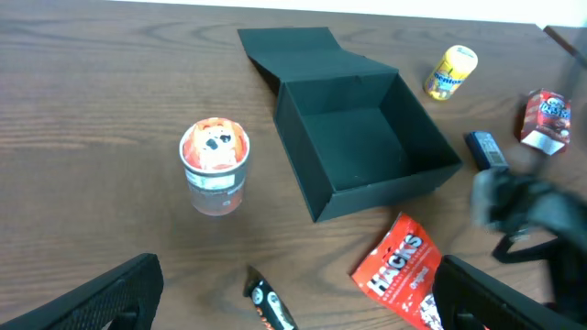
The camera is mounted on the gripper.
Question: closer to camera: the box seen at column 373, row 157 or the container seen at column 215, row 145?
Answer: container

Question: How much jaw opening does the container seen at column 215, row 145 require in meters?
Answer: 0.063

